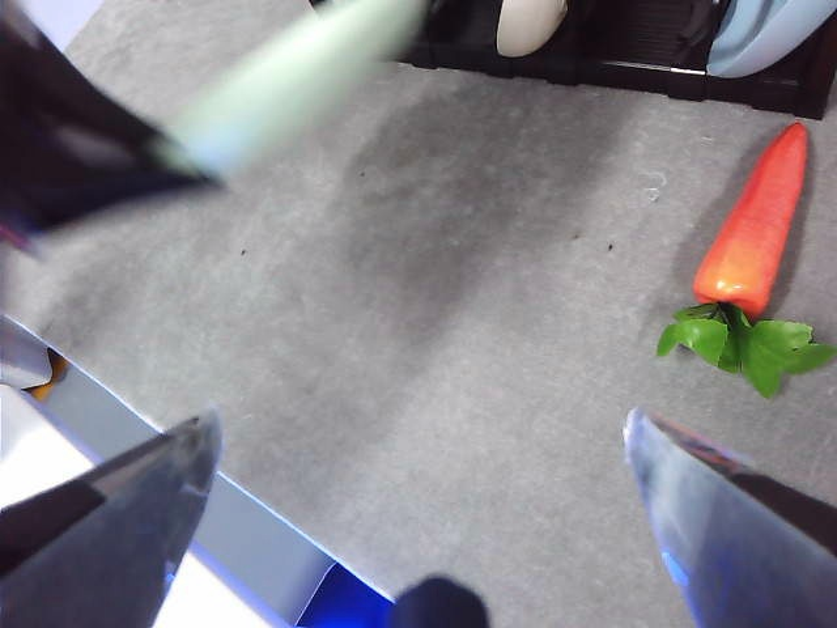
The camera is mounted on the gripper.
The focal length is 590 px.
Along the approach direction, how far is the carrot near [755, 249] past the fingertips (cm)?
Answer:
Roughly 20.0 cm ahead of the tips.
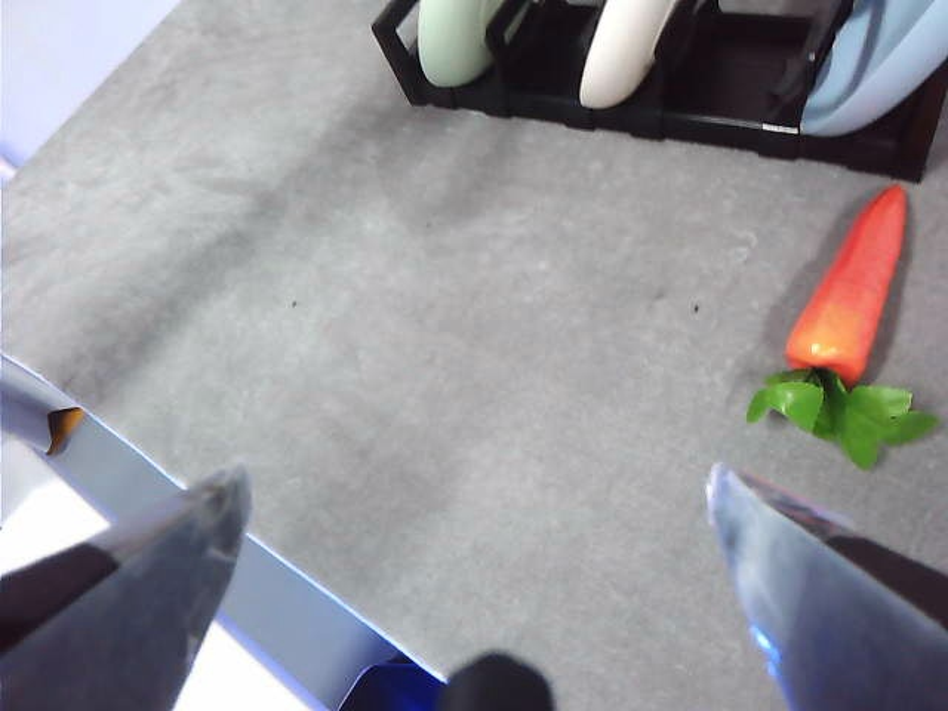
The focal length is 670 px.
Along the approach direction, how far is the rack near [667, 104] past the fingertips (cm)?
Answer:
Roughly 39.6 cm ahead of the tips.
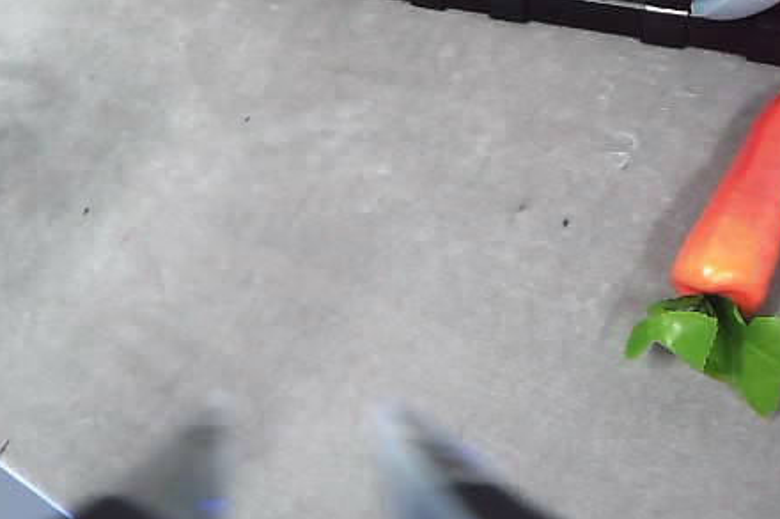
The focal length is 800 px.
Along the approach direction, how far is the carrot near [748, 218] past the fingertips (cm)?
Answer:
Roughly 22.2 cm ahead of the tips.
